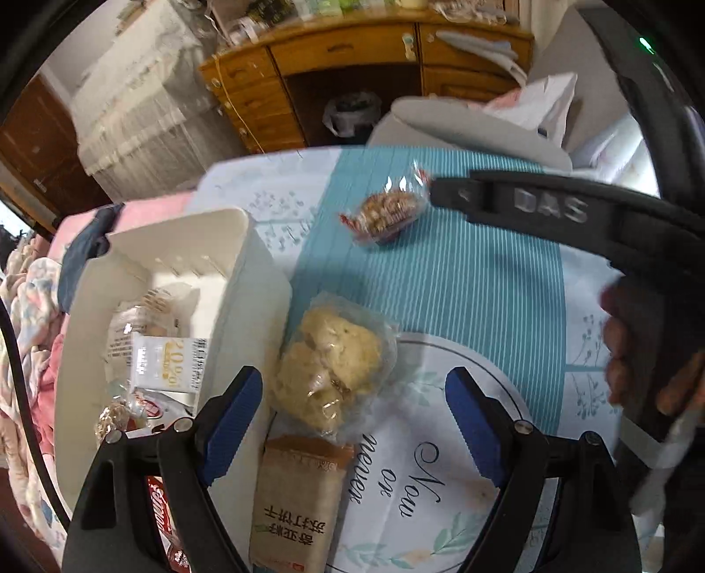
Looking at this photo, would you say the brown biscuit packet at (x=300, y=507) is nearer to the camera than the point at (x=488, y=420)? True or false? false
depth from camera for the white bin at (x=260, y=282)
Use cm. Looks like 16.1 cm.
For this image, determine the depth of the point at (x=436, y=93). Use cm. Looks like 66.7 cm.
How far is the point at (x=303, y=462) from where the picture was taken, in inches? The camera is 6.2 in from the point at (x=303, y=462).
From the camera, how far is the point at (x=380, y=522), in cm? Depth: 14.2 cm.
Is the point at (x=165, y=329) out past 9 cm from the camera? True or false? true
